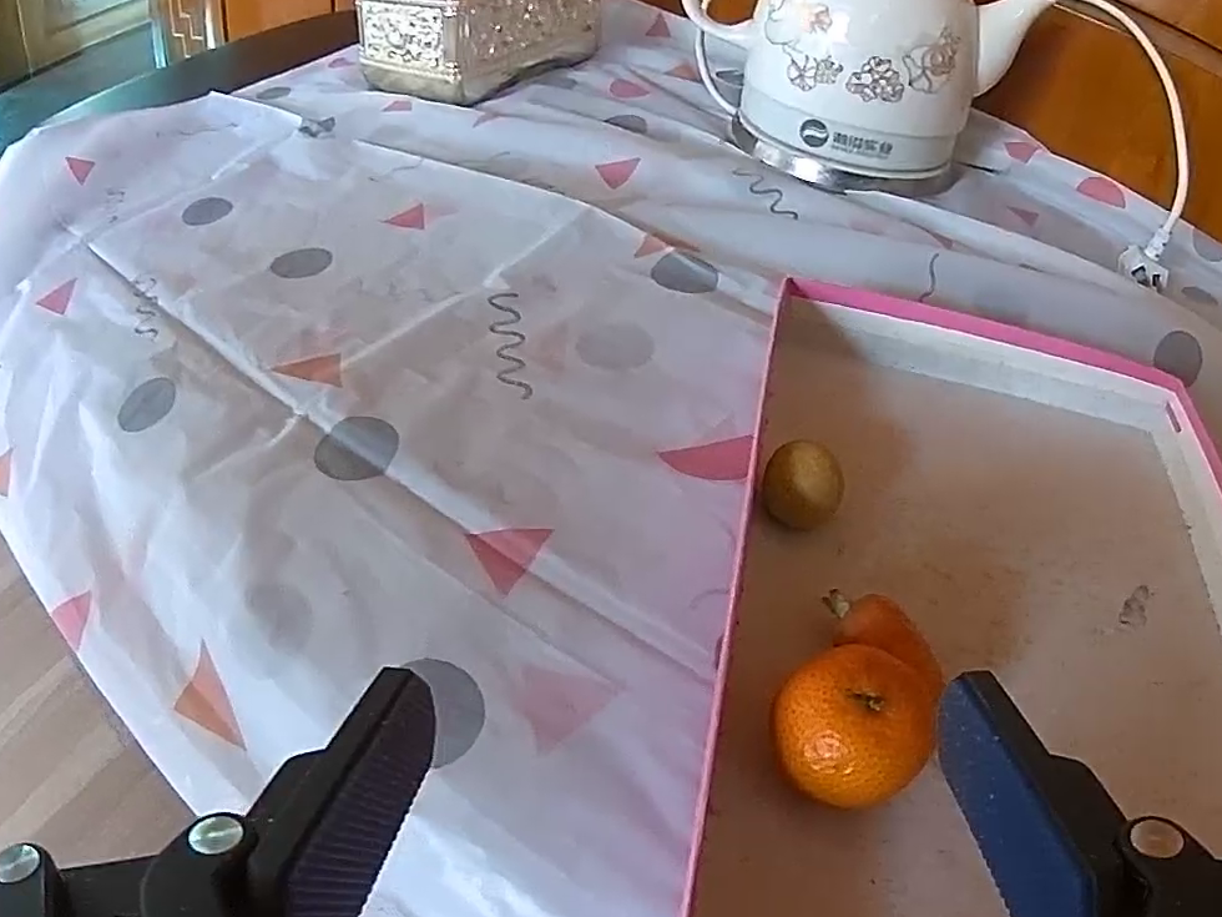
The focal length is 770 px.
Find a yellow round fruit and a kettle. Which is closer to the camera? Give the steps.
Yellow round fruit: at (803, 479), depth ≈ 22.5 cm
Kettle: at (865, 40), depth ≈ 37.7 cm
Comparison: 22.5 < 37.7
Closer: yellow round fruit
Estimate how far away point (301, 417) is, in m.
0.249
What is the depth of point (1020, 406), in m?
0.300
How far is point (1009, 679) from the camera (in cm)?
20.7
